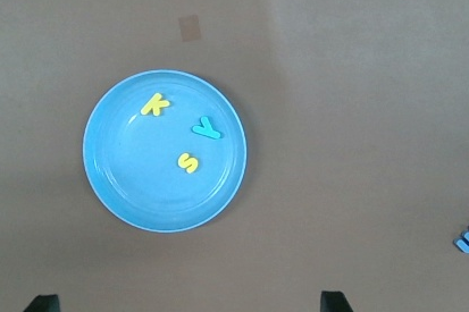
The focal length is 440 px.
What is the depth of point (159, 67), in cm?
54.5
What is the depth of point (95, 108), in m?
0.524
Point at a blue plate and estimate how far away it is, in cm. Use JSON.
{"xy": [166, 150], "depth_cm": 54.8}
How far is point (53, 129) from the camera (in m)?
0.556
